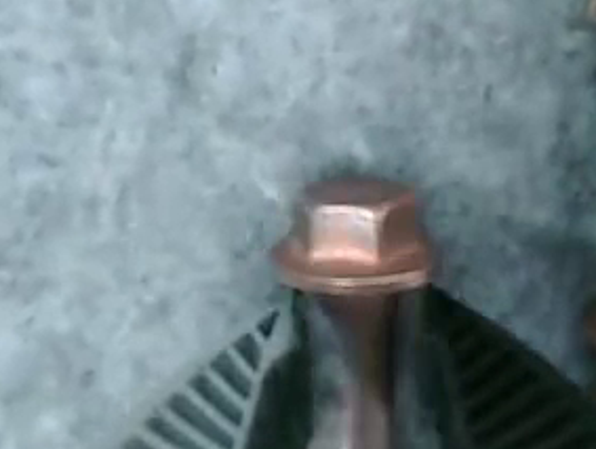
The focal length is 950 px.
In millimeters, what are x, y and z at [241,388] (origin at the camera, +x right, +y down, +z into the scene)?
(-6, 18, 108)

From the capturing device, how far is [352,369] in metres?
0.12

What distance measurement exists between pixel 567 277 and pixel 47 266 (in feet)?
0.22

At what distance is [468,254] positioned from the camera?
126 mm

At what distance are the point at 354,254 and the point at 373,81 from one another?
24 mm

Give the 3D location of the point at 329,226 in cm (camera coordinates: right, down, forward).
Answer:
(0.4, 0.0, 11.2)

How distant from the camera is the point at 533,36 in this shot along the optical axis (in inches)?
4.78

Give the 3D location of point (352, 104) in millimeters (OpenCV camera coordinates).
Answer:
(7, -16, 123)

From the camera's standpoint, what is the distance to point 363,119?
0.12 metres

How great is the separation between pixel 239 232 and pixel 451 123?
3.1cm

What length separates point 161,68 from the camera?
12.2 cm

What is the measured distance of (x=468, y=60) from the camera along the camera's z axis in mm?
122

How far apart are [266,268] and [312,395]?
0.69 inches

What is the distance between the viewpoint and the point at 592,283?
0.417 ft

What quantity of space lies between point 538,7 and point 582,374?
1.99 inches

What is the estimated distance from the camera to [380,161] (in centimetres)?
12.4

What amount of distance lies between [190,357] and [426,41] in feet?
0.17

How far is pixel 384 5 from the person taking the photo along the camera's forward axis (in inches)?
4.75
